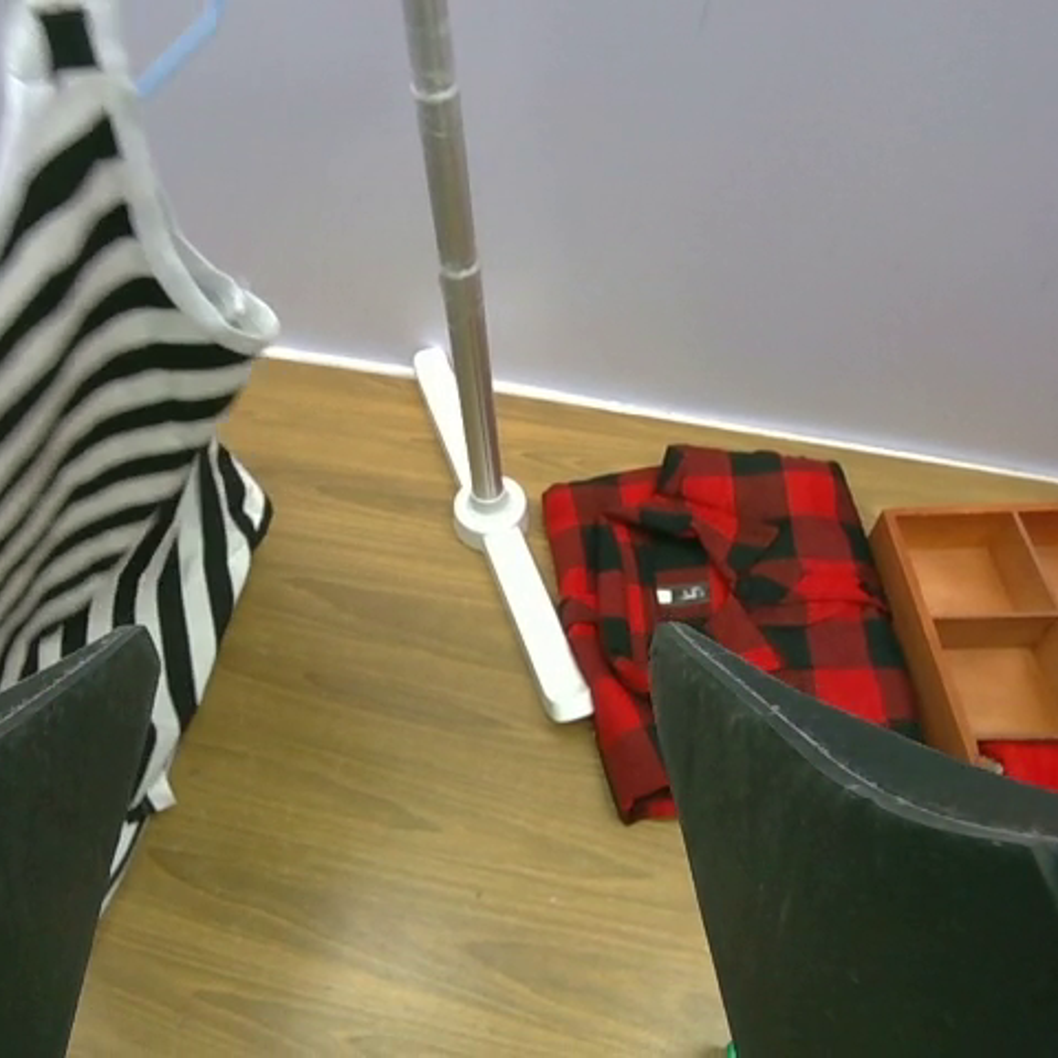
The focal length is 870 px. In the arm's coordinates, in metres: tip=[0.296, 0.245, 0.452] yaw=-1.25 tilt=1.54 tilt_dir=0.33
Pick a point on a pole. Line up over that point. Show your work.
Pole: pixel (430, 31)
Spot straight below the gripper: (510, 1036)
Gap right in the image ≈ 0.003 m
Gap up in the image ≈ 0.331 m
Image right, in the arm's axes = (cos(yaw), sin(yaw)) = (cos(-1.25), sin(-1.25)) = (0.315, -0.949)
Image up, in the arm's axes = (-sin(yaw), cos(yaw)) = (0.949, 0.315)
Move = gap right * image right + gap up * image up = 0.003 * (0.315, -0.949) + 0.331 * (0.949, 0.315) = (0.315, 0.101) m
New position = tip + move = (0.296, 0.245) + (0.315, 0.101) = (0.611, 0.346) m
Length of the move = sqrt(0.315^2 + 0.101^2) = 0.331 m
Lined up before moving (within 0.02 m)? 0.331 >= 0.02, so no
